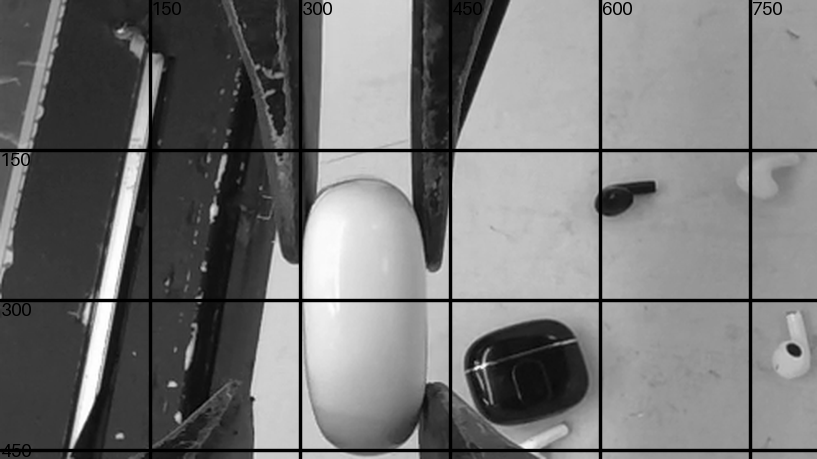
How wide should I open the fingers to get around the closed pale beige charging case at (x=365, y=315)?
2.2 cm
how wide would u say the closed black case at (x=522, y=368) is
5.2 cm
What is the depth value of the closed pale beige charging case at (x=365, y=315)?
12.3 cm
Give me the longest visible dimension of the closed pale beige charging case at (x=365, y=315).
5.0 cm
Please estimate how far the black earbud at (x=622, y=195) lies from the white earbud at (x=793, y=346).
10.0 cm
